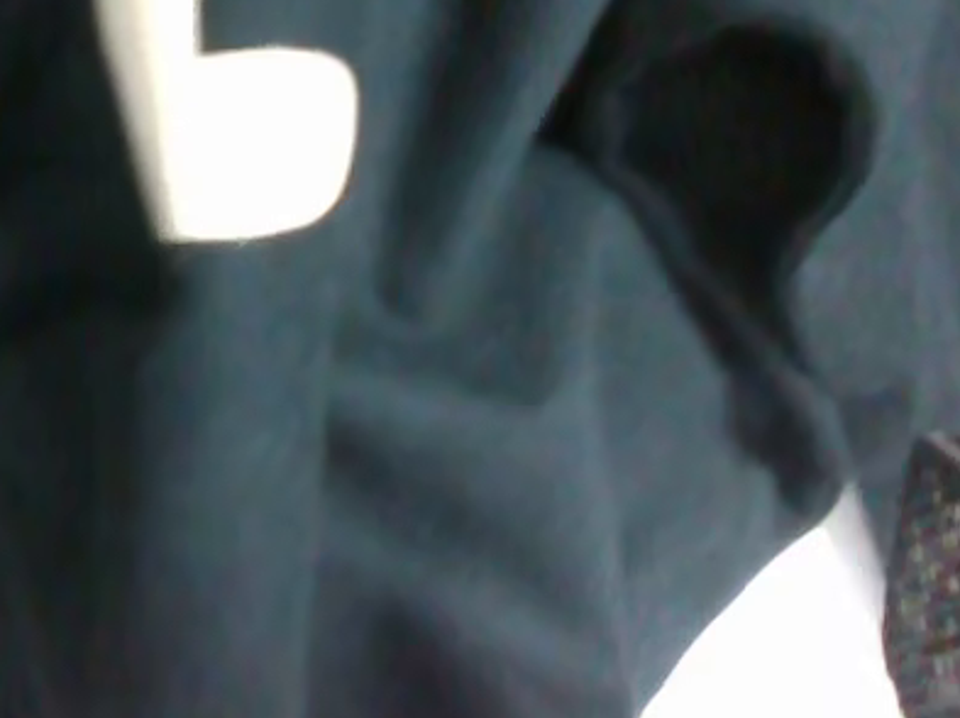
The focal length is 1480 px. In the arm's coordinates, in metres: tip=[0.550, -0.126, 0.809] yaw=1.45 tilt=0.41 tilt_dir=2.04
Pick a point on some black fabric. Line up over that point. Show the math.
Black fabric: at (399, 482)
Going straight down, the gripper lands at: (97, 335)
Offset right in the picture ≈ 0.038 m
Offset up in the picture ≈ -0.022 m
Picture right, in the arm's axes = (cos(yaw), sin(yaw)) = (cos(1.45), sin(1.45)) = (0.121, 0.993)
Picture up, in the arm's axes = (-sin(yaw), cos(yaw)) = (-0.993, 0.121)
Move = offset right × picture right + offset up × picture up = 0.038 × (0.121, 0.993) + (-0.022) × (-0.993, 0.121) = (0.026, 0.035) m
New position = tip + move = (0.550, -0.126) + (0.026, 0.035) = (0.576, -0.091) m
Distance to move = √(0.026² + 0.035²) = 0.044 m
Lined up already (within 0.02 m)? 0.044 ≥ 0.02, so no
